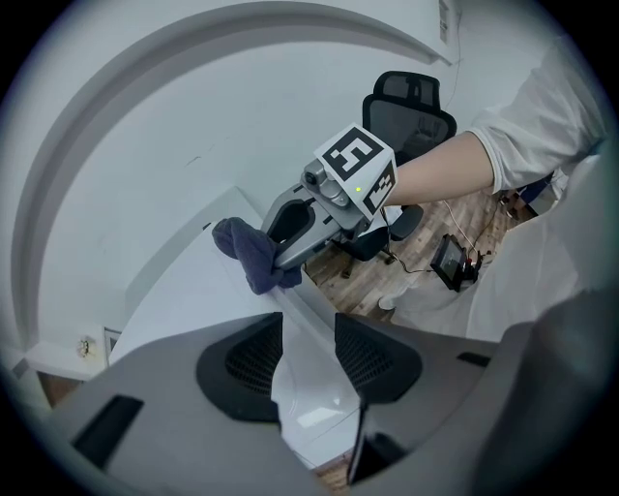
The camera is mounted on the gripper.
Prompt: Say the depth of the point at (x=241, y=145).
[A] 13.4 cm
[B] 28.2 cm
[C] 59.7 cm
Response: C

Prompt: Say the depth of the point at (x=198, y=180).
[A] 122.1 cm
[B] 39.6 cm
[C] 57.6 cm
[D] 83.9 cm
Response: C

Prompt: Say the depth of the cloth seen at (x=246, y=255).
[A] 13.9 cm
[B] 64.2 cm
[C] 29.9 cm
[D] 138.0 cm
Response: A

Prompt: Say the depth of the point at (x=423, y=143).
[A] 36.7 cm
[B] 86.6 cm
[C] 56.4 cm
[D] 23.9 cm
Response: C

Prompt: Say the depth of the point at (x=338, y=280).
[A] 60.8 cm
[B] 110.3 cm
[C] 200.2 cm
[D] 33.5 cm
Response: B

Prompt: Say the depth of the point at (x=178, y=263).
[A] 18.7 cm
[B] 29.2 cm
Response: A

